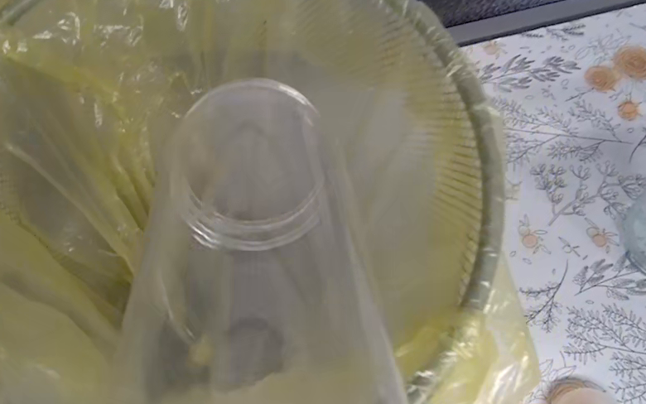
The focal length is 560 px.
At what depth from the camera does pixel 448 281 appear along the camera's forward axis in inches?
8.31

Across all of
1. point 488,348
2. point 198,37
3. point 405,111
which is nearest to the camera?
point 488,348

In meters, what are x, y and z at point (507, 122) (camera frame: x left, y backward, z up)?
(-0.168, -0.558, 0.069)

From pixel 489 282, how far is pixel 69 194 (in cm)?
20.8

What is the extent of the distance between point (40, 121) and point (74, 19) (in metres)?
0.048

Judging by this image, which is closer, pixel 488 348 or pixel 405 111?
pixel 488 348

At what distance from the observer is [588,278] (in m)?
0.497

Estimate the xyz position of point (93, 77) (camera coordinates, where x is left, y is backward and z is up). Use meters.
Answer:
(0.118, -0.271, 0.059)

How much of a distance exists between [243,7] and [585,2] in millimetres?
500

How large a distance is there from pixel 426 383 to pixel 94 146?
21.3 cm

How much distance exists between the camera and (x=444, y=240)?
0.227 meters

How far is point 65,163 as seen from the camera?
0.273 m

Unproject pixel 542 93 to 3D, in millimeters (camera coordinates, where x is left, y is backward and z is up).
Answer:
(-205, -574, 96)

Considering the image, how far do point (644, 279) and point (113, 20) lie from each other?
1.509ft

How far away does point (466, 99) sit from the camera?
231 mm

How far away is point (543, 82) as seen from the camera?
581 millimetres

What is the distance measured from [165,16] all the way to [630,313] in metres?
0.425

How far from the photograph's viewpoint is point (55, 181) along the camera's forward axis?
269 millimetres

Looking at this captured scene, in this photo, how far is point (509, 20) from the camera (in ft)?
2.055

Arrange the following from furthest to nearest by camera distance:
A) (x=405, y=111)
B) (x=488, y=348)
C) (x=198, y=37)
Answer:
(x=198, y=37) > (x=405, y=111) > (x=488, y=348)

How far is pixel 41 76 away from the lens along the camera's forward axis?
24.6cm
